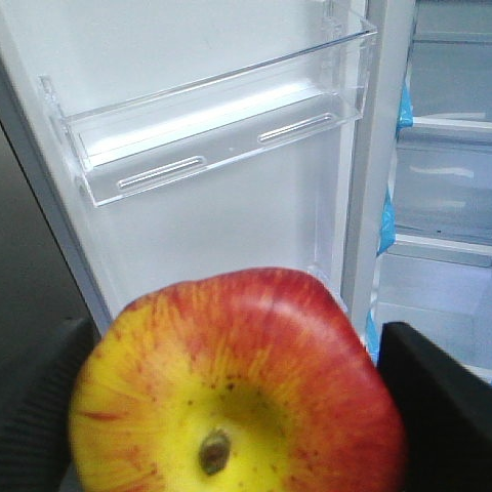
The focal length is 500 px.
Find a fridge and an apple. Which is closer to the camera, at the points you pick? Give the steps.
Fridge: at (371, 146), depth ≈ 67.1 cm
Apple: at (228, 381), depth ≈ 9.3 cm
Compare the depths: 9.3 < 67.1
Closer: apple
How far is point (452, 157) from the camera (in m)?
1.199
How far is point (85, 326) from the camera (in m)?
0.109
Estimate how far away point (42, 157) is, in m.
0.433
